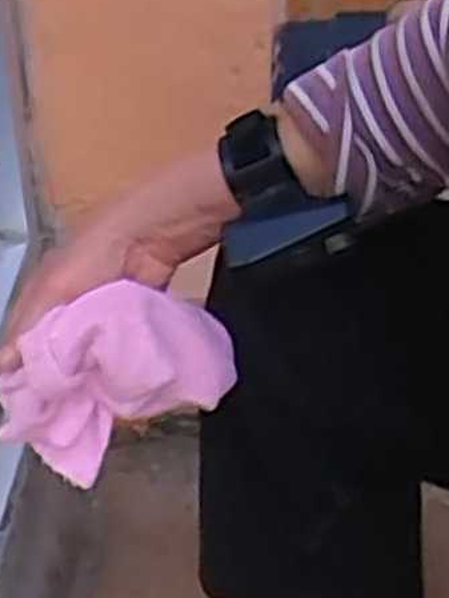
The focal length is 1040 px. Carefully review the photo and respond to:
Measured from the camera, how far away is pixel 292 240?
558mm

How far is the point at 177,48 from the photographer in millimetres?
1043

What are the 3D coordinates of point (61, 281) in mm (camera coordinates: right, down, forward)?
(-92, -10, 583)

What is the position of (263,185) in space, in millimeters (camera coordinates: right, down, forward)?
(20, -61, 574)

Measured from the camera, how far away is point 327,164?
555 millimetres

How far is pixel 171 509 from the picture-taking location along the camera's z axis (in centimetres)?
106.2

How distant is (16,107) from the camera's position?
97.0cm

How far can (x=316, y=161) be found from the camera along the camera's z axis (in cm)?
55.7

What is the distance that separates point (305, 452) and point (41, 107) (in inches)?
19.30

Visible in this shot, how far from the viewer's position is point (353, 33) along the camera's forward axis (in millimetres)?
1076

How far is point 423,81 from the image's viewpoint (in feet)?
1.81

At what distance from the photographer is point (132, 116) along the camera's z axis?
3.373 ft

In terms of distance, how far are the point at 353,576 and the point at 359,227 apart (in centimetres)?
28.1

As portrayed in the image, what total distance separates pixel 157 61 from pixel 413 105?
1.690 feet

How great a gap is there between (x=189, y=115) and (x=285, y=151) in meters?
0.49

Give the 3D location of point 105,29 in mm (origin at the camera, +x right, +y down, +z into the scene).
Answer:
(-113, -252, 993)

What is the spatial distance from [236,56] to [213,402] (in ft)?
1.46

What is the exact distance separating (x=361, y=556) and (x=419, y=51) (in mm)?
343
